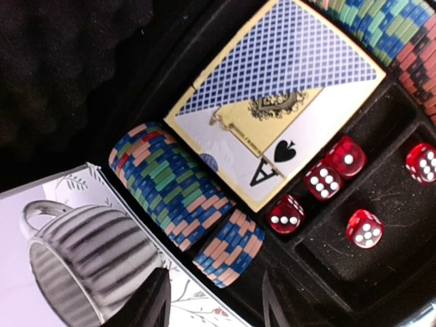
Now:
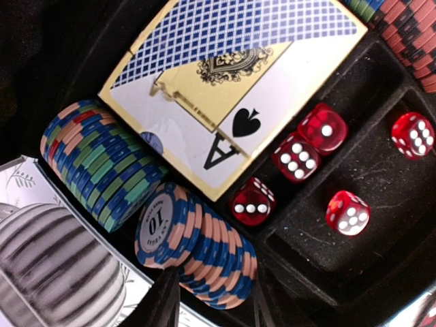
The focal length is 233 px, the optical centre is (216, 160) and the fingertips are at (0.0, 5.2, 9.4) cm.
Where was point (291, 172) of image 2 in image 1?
[318, 191]
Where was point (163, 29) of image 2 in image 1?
[221, 71]
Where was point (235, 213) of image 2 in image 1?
[271, 223]
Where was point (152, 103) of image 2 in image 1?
[210, 131]
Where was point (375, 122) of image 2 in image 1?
[390, 152]
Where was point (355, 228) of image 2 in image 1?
[369, 242]
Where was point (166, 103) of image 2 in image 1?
[222, 132]
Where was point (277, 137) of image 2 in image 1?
[309, 163]
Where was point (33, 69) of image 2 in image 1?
[106, 92]
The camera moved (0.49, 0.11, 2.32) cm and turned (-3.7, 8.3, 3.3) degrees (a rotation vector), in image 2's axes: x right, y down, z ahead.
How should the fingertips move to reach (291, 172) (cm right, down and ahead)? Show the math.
Same point in image 1: (318, 191)
Lens distortion: too large to triangulate
Depth by eye ≈ 9.1 cm
Right of the camera ≈ 3.1 cm
Down from the camera ≈ 0.5 cm
Offset = (right, down, depth) − fingertips = (3.1, 0.5, 9.1) − (0.0, 5.2, 9.4) = (3.1, -4.7, -0.3) cm
Is that point where the fingertips would close? no
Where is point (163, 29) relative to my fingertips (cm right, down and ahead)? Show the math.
Same point in image 1: (221, 71)
Lens distortion: too large to triangulate
Depth by eye ≈ 7.7 cm
Right of the camera ≈ -2.0 cm
Down from the camera ≈ -5.0 cm
Offset = (right, down, depth) − fingertips = (-2.0, -5.0, 7.7) − (0.0, 5.2, 9.4) = (-2.0, -10.2, -1.7) cm
Is that point where the fingertips would close? no
